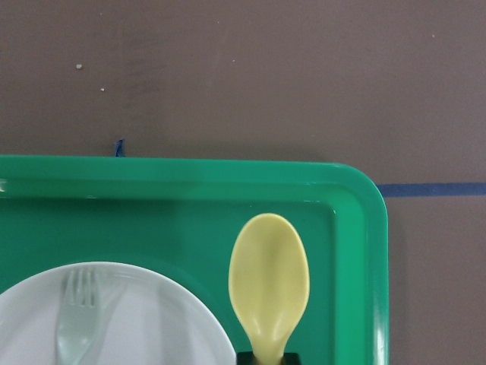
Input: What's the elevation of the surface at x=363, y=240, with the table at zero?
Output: About 26 mm.
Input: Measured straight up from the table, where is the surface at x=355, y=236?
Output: About 19 mm.
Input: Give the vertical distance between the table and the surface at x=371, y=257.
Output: About 31 mm.
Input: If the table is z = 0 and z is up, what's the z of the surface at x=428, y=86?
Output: About 0 mm.
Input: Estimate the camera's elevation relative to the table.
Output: About 249 mm.
